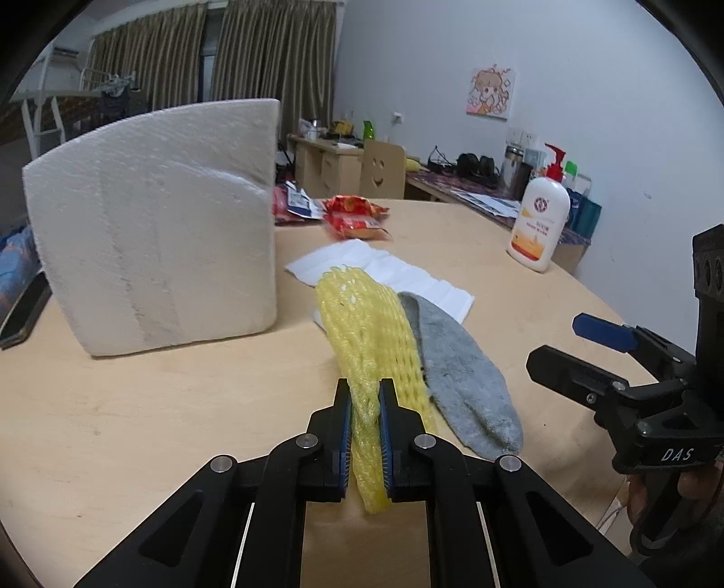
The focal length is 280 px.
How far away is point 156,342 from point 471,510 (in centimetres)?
21.0

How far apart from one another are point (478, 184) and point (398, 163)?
1.289ft

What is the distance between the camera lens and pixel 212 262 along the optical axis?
14.8 cm

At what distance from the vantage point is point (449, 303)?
0.257 m

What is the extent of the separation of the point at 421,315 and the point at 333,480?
13.6 centimetres

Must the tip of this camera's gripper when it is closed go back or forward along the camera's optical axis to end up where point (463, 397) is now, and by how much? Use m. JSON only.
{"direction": "forward", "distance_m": 0.034}

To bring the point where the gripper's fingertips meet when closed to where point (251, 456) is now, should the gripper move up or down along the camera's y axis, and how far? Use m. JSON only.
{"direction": "down", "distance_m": 0.041}

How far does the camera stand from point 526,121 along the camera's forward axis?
858 mm

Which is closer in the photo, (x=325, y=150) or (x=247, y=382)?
(x=247, y=382)

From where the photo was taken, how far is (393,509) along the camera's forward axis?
114 mm

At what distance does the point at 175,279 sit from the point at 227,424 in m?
0.093

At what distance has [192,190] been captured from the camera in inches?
4.59

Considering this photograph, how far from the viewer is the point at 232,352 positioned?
180 mm

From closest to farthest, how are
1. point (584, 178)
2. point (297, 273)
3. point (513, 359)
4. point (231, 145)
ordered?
point (231, 145) → point (513, 359) → point (297, 273) → point (584, 178)

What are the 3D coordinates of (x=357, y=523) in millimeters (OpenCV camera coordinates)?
(-3, 101, 106)

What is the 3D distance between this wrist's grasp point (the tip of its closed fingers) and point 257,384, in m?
0.075

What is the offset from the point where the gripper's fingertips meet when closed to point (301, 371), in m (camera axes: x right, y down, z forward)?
(-0.041, 0.002, 0.047)

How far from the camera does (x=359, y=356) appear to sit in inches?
4.62

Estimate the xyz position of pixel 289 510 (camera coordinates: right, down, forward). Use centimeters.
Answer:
(-1.7, 4.4, 5.0)

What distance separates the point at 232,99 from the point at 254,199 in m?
3.496

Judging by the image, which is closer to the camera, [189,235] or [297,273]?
[189,235]

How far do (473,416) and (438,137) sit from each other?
5.671 ft

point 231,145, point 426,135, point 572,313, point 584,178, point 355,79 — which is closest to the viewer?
point 231,145

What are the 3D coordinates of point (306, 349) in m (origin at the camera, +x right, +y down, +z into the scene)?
(-0.041, 0.025, 0.193)

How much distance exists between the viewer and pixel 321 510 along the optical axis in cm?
10.9

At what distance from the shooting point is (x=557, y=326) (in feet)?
0.864
